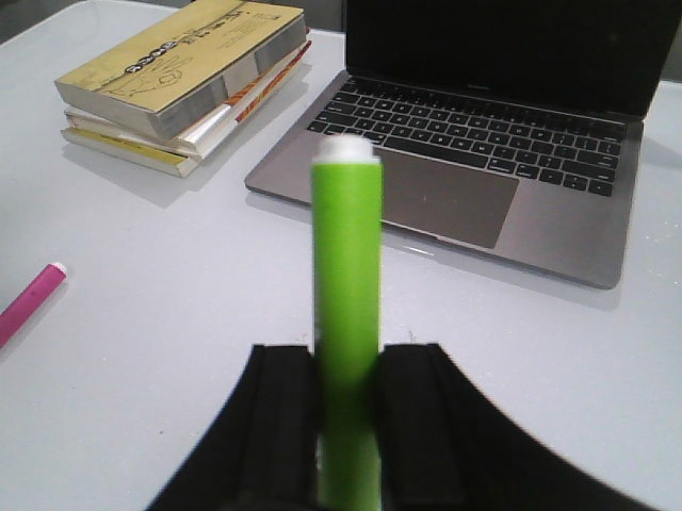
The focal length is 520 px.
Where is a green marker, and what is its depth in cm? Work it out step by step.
Location: (346, 170)
Edges: (315, 323), (378, 323)
Apparent size = 378 - 315 = 63 px
Actual size ~ 1.3 cm
Depth = focal length * actual size / apparent size = 520 * 1.3 / 63 = 10.7 cm
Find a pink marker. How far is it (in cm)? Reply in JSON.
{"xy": [50, 277], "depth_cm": 39.1}
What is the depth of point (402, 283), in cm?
38.1
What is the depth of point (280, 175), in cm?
46.1
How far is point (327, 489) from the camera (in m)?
0.12
